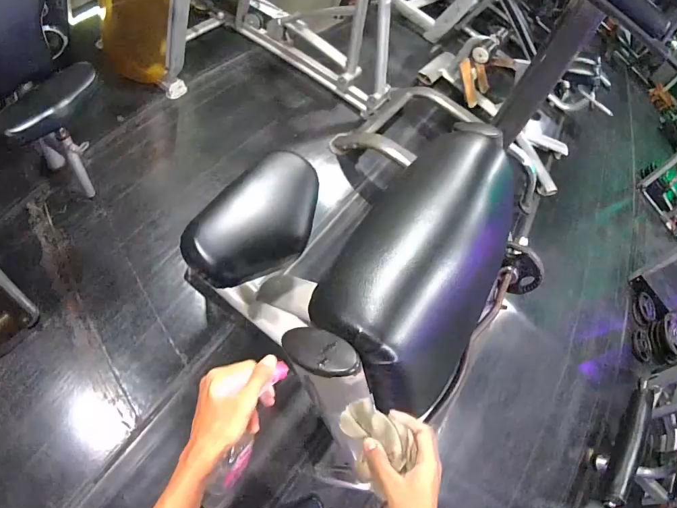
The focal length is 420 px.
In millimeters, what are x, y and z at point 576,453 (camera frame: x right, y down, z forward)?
(1224, 1024, 1689)

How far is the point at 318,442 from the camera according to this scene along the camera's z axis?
127.6 cm

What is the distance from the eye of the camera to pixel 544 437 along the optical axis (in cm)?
169.2

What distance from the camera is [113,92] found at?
70.97 inches

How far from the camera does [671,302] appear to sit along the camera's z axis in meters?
2.182

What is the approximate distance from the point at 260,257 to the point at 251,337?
541mm

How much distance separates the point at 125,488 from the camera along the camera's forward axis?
1.051 metres

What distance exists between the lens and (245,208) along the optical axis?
987mm

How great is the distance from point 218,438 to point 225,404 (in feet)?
0.121

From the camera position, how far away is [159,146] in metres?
1.714

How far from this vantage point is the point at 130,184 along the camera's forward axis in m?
1.578

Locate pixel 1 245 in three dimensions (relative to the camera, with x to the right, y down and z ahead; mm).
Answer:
(-1315, -28, 1220)

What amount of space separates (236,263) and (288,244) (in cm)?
14.5

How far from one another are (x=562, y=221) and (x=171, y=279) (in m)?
2.355

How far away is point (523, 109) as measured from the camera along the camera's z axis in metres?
1.450

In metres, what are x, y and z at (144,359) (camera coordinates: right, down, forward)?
(-0.667, 0.364, 1.283)

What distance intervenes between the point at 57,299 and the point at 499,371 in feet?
6.337

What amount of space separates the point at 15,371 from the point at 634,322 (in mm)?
3253
